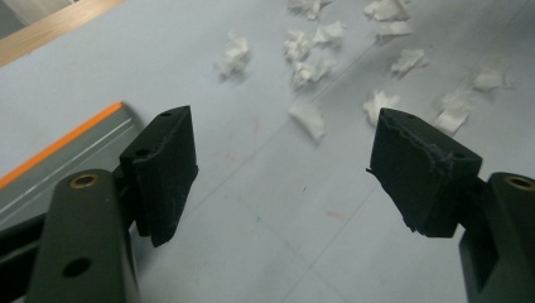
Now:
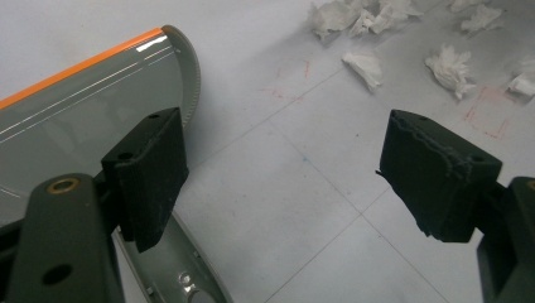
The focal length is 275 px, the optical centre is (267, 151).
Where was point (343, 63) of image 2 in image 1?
[289, 117]
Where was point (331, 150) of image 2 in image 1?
[281, 207]
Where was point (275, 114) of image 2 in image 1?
[230, 177]
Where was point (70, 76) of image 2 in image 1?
[37, 163]
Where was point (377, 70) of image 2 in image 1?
[319, 120]
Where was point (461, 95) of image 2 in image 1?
hidden
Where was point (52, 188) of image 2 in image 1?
on the gripper
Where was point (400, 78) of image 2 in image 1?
[341, 126]
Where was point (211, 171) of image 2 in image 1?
[175, 242]
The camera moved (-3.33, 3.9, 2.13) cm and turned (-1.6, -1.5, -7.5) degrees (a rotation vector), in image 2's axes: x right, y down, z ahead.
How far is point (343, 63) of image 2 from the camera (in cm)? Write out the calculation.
Same point in image 1: (289, 117)
Lens distortion: small
With the camera's turn undone = (289, 117) rotated by (1.6, 1.5, 7.5) degrees = (301, 113)
Disparity in y = 113 − 63 = 50 px
Pixels from centre = 113 − 151 = -38 px
Depth = (focal length × move down − pixels from centre × move ahead) / disparity = (275 × 3.9 − (-38) × 2.13) / 50 = (1072.5 − (-80.94)) / 50 = 1153.44 / 50 = 23.1 cm
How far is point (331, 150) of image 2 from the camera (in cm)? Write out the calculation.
Same point in image 1: (281, 207)
Lens distortion: small
With the camera's turn undone = (281, 207) rotated by (1.6, 1.5, 7.5) degrees = (281, 201)
Disparity in y = 201 − 150 = 51 px
Pixels from centre = 201 − 151 = 50 px
Depth = (focal length × move down − pixels from centre × move ahead) / disparity = (275 × 3.9 − 50 × 2.13) / 51 = (1072.5 − 106.5) / 51 = 966 / 51 = 18.9 cm
